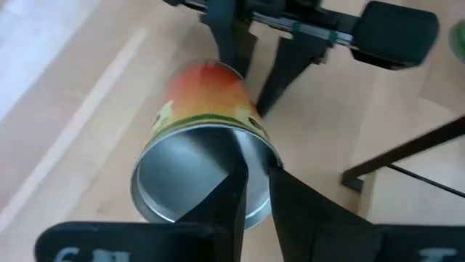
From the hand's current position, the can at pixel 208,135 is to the left.
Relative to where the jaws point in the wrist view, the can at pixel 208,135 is 2 cm up.
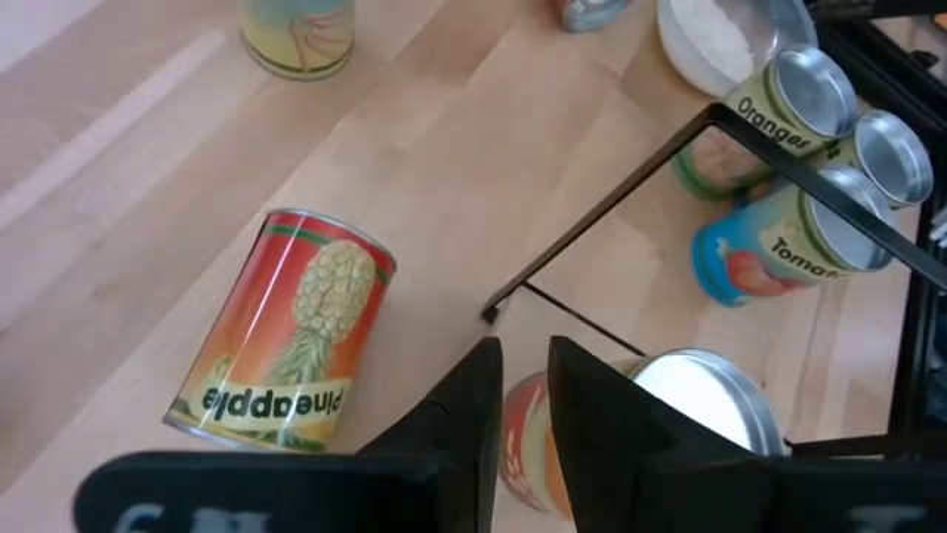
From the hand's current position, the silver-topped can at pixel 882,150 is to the right.
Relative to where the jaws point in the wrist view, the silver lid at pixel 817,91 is 6 cm up.
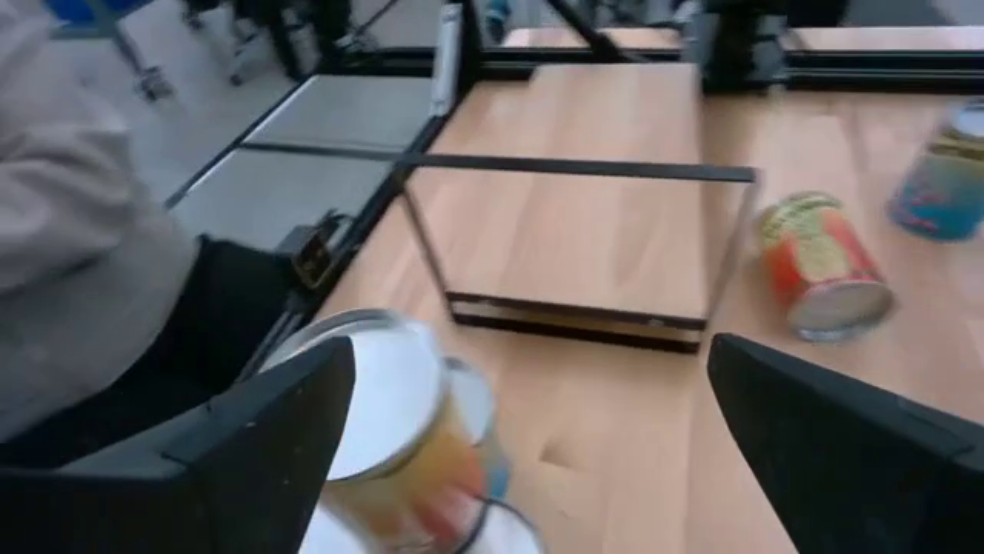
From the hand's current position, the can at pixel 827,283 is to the right.
